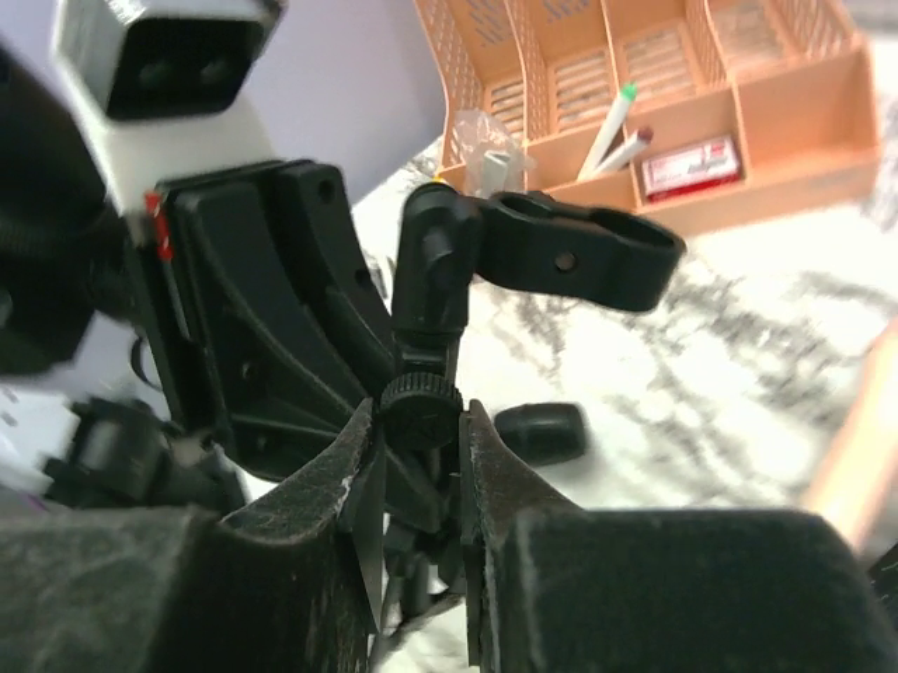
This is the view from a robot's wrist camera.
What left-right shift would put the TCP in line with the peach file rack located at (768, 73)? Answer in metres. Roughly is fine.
right by 0.24 metres
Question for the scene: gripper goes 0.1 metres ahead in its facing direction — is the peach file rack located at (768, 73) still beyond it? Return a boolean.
true
